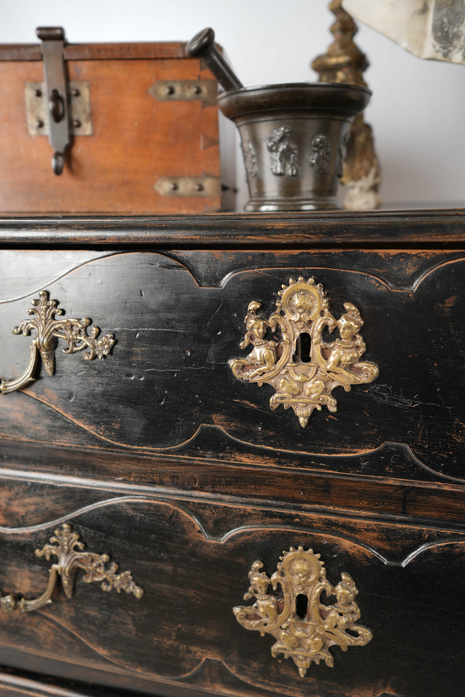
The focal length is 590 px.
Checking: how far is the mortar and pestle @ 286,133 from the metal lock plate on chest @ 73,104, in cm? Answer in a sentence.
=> distance from the mortar and pestle @ 286,133 to the metal lock plate on chest @ 73,104 is roughly 24.1cm
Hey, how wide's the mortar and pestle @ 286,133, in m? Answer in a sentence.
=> Measured across, the mortar and pestle @ 286,133 comes to 0.115m.
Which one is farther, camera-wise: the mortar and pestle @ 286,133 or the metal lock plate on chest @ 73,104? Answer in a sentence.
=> Depth comparison of the mortar and pestle @ 286,133 and the metal lock plate on chest @ 73,104: the farther is the metal lock plate on chest.
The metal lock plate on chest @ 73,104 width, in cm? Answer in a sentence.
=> Measured across, the metal lock plate on chest @ 73,104 comes to 6.5cm.
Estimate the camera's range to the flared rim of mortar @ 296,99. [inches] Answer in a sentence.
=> From the lens, the flared rim of mortar @ 296,99 is about 18.3in away.
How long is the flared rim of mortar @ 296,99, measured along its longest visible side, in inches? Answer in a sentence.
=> The actual length of the flared rim of mortar @ 296,99 is close to 4.8in.
